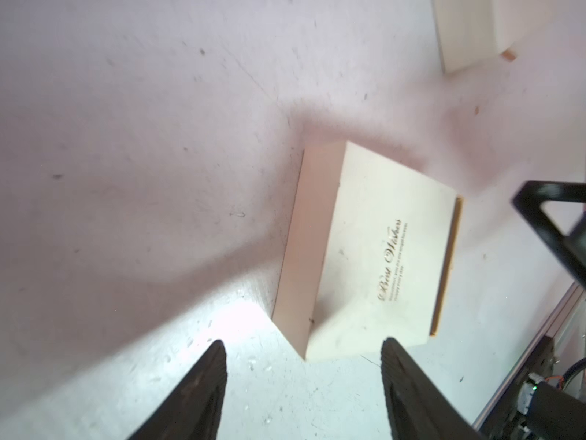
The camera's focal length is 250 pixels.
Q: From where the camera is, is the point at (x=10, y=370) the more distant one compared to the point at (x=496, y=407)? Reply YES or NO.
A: NO.
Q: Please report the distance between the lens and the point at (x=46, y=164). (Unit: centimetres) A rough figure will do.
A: 9 centimeters.
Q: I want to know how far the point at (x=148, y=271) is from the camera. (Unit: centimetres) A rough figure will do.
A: 11 centimeters.
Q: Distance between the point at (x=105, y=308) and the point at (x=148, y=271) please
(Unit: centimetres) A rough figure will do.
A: 2 centimeters.
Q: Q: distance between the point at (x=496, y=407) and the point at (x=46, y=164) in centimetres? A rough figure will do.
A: 46 centimeters.
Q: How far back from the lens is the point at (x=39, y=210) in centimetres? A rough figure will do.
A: 9 centimeters.
